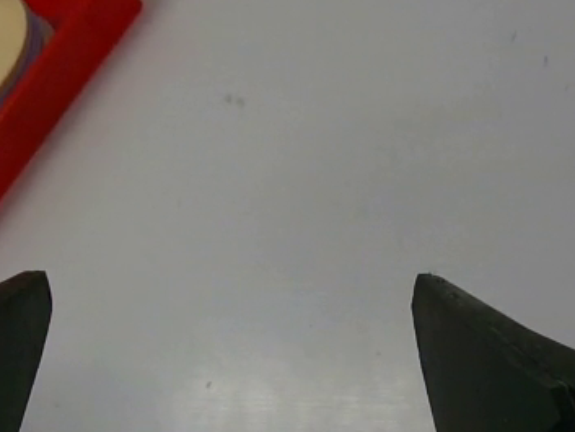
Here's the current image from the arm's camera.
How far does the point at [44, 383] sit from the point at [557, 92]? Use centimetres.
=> About 51.9cm.
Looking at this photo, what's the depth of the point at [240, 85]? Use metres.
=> Looks like 0.637m.
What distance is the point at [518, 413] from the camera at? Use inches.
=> The point at [518, 413] sits about 3.7in away.
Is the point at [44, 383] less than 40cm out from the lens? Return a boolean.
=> false
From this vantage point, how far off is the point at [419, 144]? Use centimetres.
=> I'd estimate 53.6cm.
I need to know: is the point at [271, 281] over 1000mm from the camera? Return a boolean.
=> false
